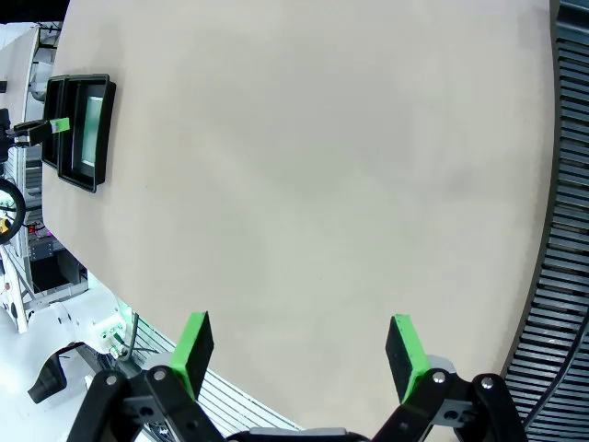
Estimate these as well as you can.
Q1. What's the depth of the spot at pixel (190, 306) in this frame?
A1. approximately 42.1 cm

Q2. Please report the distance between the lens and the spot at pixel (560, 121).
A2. approximately 17.9 cm

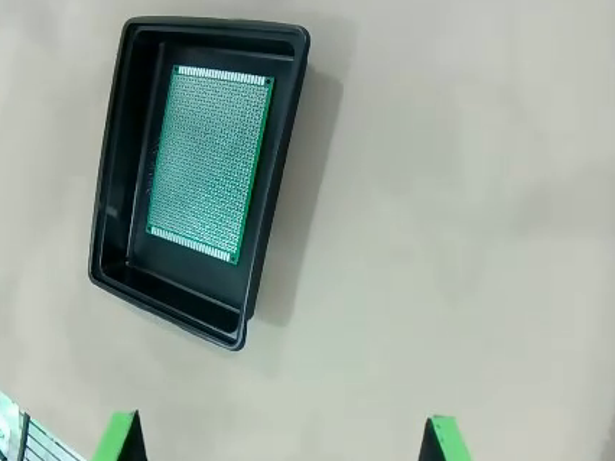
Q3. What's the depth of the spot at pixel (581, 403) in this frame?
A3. approximately 24.5 cm

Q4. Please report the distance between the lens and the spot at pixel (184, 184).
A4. approximately 34.2 cm

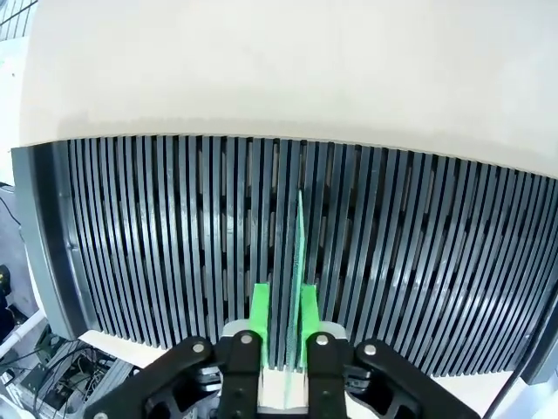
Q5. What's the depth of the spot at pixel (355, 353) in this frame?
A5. approximately 9.4 cm

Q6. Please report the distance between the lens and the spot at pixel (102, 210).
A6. approximately 20.9 cm

